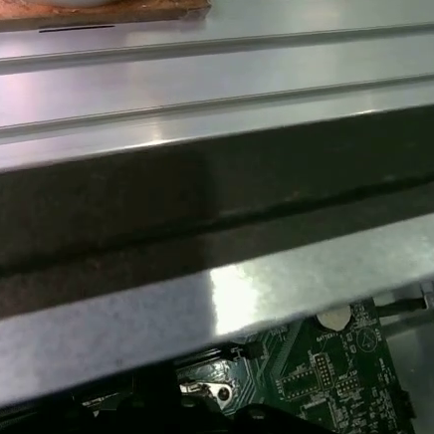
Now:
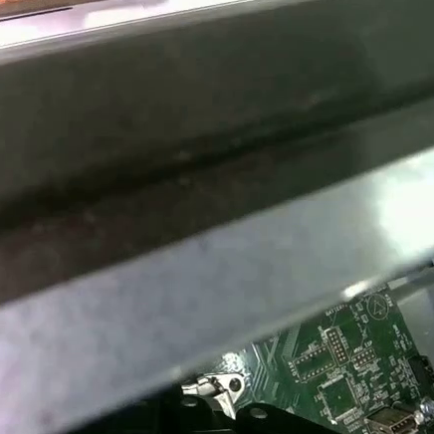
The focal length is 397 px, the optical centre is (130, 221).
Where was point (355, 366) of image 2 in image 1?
[338, 392]
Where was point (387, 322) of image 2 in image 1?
[374, 354]
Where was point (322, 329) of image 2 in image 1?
[311, 354]
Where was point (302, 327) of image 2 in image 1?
[292, 349]
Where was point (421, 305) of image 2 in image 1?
[410, 343]
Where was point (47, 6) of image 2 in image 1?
[91, 22]
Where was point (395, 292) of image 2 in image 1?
[385, 328]
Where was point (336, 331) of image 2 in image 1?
[324, 358]
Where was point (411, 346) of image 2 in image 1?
[394, 381]
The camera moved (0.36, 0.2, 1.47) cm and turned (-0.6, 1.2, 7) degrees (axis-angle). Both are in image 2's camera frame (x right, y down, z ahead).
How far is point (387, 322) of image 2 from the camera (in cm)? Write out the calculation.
In image 1: (374, 354)
Lens distortion: small
With the camera's turn undone = (374, 354) rotated by (0.6, -1.2, -7) degrees = (376, 318)
Parallax in x = 376 - 387 = -11 px
Pixels from centre = 376 - 130 = 246 px
Depth = (focal length * move right - pixels from centre * move ahead) / parallax = (397 * 0.36 - 246 * 1.47) / (-11) = (142.92 - 361.62) / (-11) = -218.7 / (-11) = 19.9 cm
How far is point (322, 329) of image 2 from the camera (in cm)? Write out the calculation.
In image 1: (311, 354)
Lens distortion: small
With the camera's turn undone = (311, 354) rotated by (0.6, -1.2, -7) degrees = (315, 326)
Parallax in x = 315 - 322 = -7 px, too small to triangulate
Depth: about 18.4 cm
